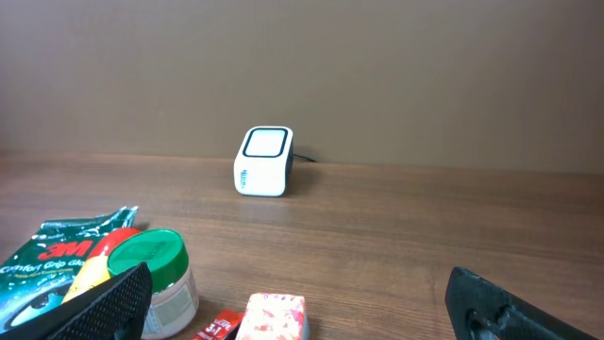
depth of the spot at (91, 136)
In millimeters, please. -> Around 734 millimetres
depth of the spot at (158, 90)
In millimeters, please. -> Around 646 millimetres
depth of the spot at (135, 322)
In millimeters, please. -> Around 86 millimetres
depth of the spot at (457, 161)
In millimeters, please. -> Around 585 millimetres
